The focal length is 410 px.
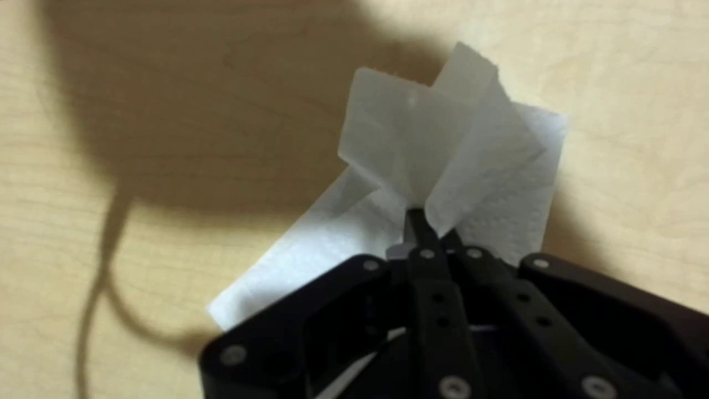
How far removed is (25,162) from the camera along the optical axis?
0.206 metres

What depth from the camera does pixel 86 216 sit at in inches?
7.82

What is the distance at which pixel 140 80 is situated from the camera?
20.2cm

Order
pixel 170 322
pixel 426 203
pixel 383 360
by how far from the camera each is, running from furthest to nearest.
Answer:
pixel 170 322
pixel 426 203
pixel 383 360

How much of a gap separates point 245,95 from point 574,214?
0.157 metres

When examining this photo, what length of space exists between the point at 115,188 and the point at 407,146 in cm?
14.3

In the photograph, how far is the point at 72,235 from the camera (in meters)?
0.199

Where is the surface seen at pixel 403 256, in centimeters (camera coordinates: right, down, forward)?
(1.6, 1.9, 13.7)

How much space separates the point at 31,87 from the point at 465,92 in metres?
0.217

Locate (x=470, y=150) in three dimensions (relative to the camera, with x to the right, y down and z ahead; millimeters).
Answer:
(45, -20, 159)

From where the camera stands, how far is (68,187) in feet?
0.662

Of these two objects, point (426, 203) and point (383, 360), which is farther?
point (426, 203)

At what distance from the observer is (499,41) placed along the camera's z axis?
18.3 centimetres

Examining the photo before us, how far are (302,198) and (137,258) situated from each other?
0.276ft

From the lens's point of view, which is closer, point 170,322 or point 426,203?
point 426,203

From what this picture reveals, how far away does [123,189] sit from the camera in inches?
7.77

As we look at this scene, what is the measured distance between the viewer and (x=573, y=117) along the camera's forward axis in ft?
0.578
